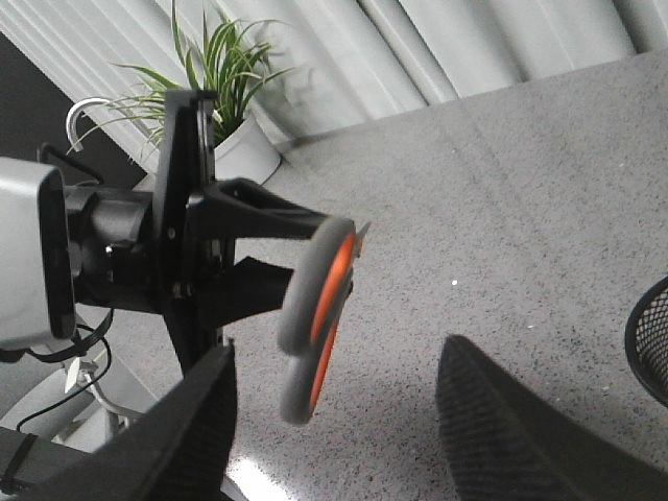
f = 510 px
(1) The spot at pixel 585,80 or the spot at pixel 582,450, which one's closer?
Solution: the spot at pixel 582,450
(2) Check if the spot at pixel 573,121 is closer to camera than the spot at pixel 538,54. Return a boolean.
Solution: true
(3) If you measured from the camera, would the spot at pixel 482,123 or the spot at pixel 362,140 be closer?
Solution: the spot at pixel 482,123
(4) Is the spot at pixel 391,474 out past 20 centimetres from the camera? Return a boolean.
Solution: true
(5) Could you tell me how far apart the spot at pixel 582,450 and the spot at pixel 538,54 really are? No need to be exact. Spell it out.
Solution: seventy-two centimetres
